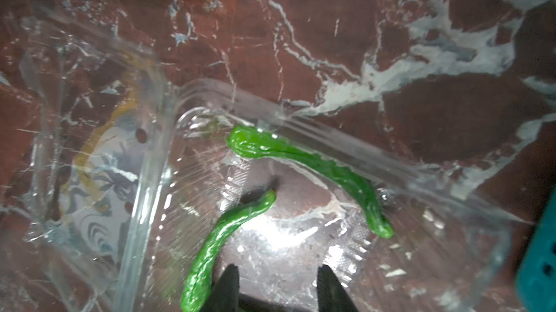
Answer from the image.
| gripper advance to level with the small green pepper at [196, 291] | 0.03 m |
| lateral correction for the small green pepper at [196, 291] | left |
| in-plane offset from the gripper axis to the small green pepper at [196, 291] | left by 0.06 m, then down by 0.06 m |
